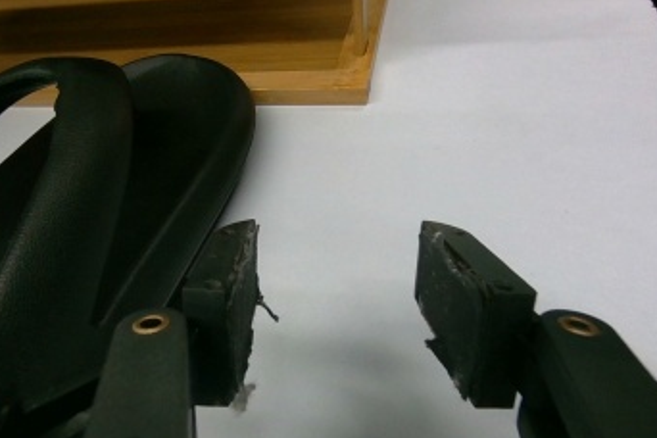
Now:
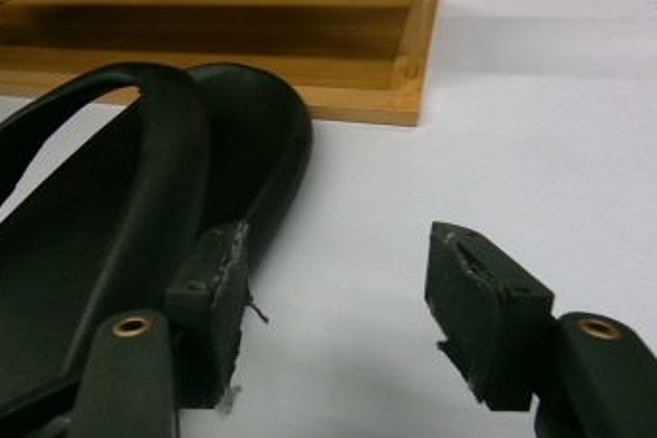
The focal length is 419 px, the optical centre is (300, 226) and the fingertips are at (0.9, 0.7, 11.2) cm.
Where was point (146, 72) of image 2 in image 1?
[66, 65]
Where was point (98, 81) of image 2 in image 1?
[15, 79]
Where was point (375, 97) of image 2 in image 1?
[323, 76]
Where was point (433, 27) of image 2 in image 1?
[386, 2]
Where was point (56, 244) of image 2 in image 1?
out of view
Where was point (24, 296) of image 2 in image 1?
out of view
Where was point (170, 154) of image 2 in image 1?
[82, 148]
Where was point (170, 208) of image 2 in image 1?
[81, 204]
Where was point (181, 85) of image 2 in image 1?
[102, 77]
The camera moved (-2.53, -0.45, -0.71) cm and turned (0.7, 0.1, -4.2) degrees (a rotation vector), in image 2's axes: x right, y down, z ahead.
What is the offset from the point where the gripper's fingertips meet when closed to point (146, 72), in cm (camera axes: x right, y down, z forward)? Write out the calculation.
In image 1: (66, 65)
Lens distortion: small
Without the rotation = (66, 65) rotated by (-0.7, -0.1, 4.2) degrees = (78, 54)
Disparity in x = 78 − 146 = -68 px
Pixels from centre = 78 − 300 = -222 px
Depth = (focal length × move right − pixels from centre × move ahead) ÷ disparity = (419 × (-2.53) − (-222) × (-0.71)) ÷ (-68) = (-1060.07 − 157.62) ÷ (-68) = -1217.69 ÷ (-68) = 17.9 cm
Right of the camera = (x − centre x) × depth ÷ focal length = (146 − 300) × 17.9 ÷ 419 = -6.6 cm
Down from the camera = (y − centre y) × depth ÷ focal length = (72 − 226) × 17.9 ÷ 419 = -6.6 cm
Offset = (right, down, depth) − fingertips = (-6.6, -6.6, 17.9) − (0.9, 0.7, 11.2) = (-7.5, -7.3, 6.7) cm
Is that point where the fingertips would close? no
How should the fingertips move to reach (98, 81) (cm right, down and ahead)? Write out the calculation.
In image 1: (15, 79)
Lens distortion: small
Without the rotation = (15, 79) rotated by (-0.7, -0.1, 4.2) degrees = (27, 64)
Disparity in x = 27 − 98 = -71 px
Pixels from centre = 27 − 300 = -273 px
Depth = (focal length × move right − pixels from centre × move ahead) ÷ disparity = (419 × (-2.53) − (-273) × (-0.71)) ÷ (-71) = (-1060.07 − 193.83) ÷ (-71) = -1253.9 ÷ (-71) = 17.7 cm
Right of the camera = (x − centre x) × depth ÷ focal length = (98 − 300) × 17.7 ÷ 419 = -8.5 cm
Down from the camera = (y − centre y) × depth ÷ focal length = (81 − 226) × 17.7 ÷ 419 = -6.1 cm
Offset = (right, down, depth) − fingertips = (-8.5, -6.1, 17.7) − (0.9, 0.7, 11.2) = (-9.4, -6.8, 6.5) cm
Is that point where the fingertips would close? no
